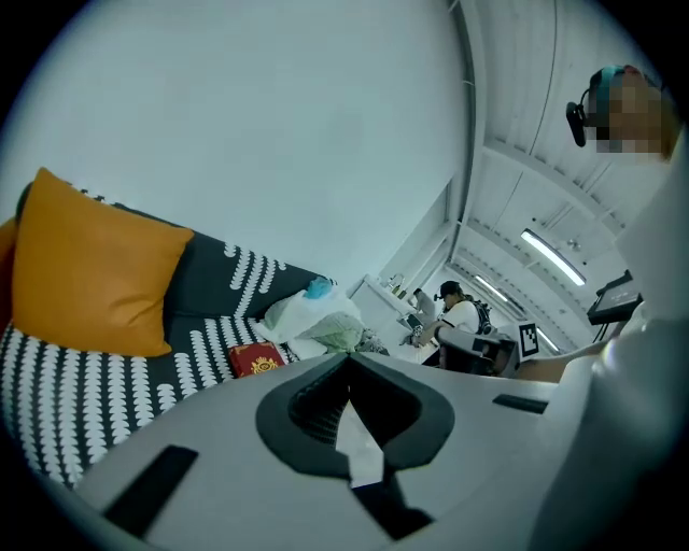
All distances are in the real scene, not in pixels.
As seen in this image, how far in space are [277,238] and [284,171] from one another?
0.859ft

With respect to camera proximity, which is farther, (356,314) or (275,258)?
(356,314)

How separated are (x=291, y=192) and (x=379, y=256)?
90.5 centimetres

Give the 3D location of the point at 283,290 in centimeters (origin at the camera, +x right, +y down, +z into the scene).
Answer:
(-29.8, 7.4, 75.7)

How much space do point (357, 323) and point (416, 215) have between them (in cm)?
108.0

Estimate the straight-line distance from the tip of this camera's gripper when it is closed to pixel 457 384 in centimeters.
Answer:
6.8

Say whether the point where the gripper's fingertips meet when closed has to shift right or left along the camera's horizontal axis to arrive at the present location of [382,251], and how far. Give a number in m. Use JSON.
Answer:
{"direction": "right", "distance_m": 0.296}

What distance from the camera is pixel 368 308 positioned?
51.55 inches

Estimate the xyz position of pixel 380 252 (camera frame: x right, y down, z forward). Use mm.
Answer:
(283, -179, 1276)

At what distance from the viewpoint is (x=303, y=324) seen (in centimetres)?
69.1

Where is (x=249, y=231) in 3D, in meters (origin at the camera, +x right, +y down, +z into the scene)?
(-0.351, -0.157, 0.534)

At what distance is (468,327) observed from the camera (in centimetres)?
110.2

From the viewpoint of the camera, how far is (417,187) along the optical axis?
42.76 inches

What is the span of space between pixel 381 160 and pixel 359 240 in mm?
480

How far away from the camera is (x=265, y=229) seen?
1.887 ft

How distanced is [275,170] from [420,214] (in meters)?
1.27

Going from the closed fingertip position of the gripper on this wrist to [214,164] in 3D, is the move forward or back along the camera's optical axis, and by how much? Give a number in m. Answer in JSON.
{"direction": "forward", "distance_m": 0.223}

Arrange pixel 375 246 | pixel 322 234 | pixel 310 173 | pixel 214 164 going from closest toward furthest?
pixel 214 164 → pixel 310 173 → pixel 322 234 → pixel 375 246

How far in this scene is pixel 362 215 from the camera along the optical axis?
35.31 inches

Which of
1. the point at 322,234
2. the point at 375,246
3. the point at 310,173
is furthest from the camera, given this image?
the point at 375,246

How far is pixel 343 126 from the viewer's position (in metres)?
0.52

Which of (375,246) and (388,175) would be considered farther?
(375,246)

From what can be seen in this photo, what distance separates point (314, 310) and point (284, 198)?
0.49 m

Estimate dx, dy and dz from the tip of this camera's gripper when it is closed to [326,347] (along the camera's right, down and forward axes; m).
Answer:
(-0.097, 0.295, 0.629)

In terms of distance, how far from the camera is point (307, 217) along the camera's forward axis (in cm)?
67.5

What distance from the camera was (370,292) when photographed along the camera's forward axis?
1.33m
